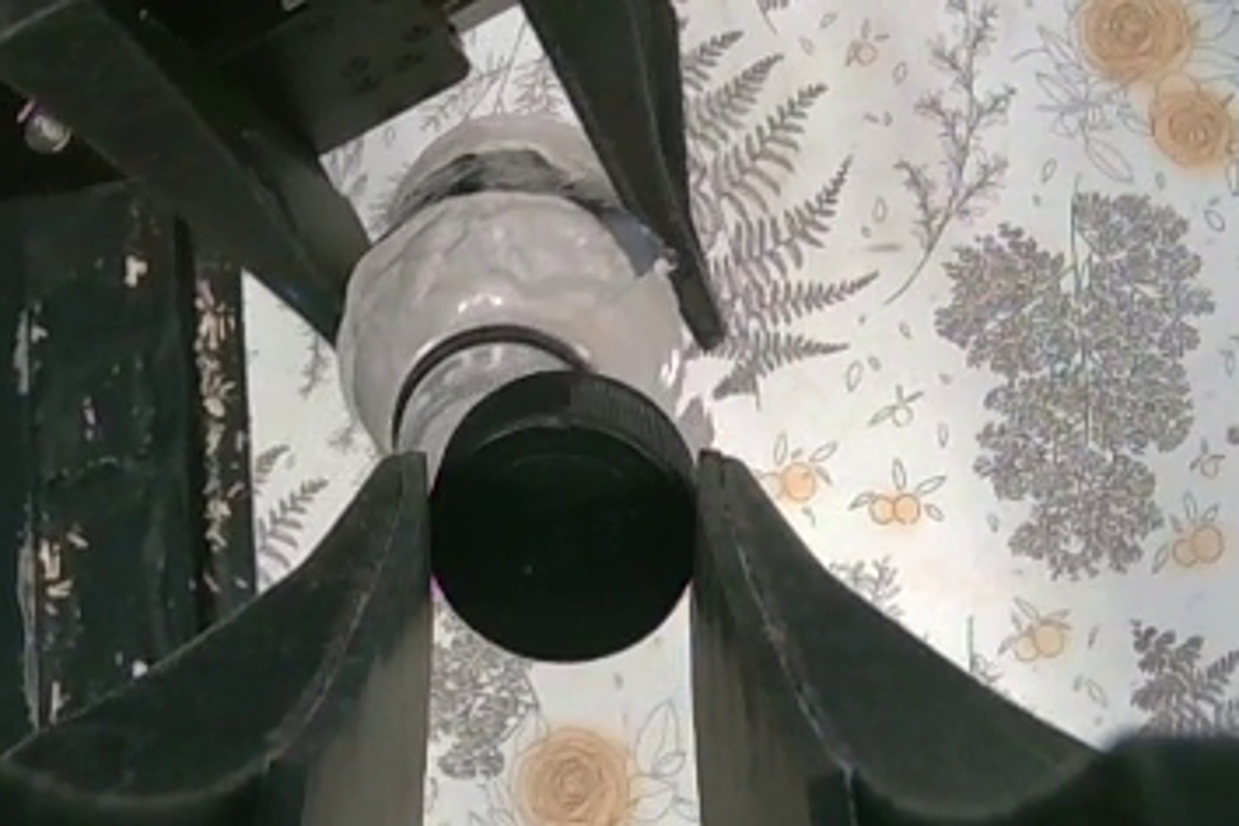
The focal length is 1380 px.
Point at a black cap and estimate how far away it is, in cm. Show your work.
Location: (565, 477)
Edge pixels: (561, 372), (561, 659)
Span in the image = 659 − 372 = 287 px
Actual span ≈ 3.1 cm
Distance from the camera = focal length × actual span ÷ span in the image = 1380 × 3.1 ÷ 287 = 14.9 cm
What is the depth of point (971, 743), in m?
0.074
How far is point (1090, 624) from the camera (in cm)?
44.5
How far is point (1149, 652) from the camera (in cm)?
44.0
